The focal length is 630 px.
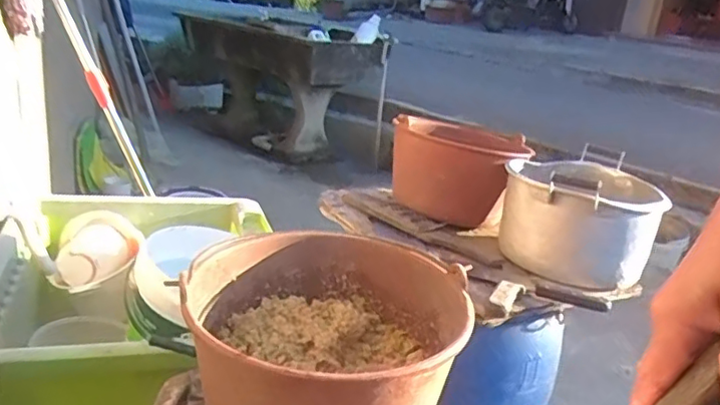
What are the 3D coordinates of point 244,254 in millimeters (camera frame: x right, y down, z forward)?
(-139, 62, 754)

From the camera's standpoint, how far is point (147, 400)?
1030mm

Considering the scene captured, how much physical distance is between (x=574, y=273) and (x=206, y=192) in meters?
1.427

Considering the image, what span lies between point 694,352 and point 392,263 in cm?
48.1

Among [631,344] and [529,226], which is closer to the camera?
[529,226]

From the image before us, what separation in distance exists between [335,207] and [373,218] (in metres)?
0.077

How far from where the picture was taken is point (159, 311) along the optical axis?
94.2cm

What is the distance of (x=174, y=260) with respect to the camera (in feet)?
3.490

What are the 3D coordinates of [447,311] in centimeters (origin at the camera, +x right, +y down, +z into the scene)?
(10.0, 12.4, 71.7)

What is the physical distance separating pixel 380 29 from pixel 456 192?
6.273 feet

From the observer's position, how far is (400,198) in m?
1.143

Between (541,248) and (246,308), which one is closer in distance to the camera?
(246,308)

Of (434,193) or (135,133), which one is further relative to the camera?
(135,133)

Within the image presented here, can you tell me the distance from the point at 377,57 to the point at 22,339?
2.124 m

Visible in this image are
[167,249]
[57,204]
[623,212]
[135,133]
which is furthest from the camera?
[135,133]

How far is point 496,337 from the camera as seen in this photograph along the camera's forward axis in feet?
3.246

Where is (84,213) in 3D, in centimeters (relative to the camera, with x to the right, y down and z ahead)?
(-56.8, 2.2, 129.7)

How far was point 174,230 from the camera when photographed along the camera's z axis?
1.039m

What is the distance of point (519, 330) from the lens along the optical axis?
99.8 cm

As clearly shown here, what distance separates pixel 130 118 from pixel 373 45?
109.2cm

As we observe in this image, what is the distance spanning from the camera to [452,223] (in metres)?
1.129

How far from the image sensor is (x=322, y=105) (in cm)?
279.4

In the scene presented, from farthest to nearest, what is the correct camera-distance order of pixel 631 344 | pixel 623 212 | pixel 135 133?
1. pixel 135 133
2. pixel 631 344
3. pixel 623 212
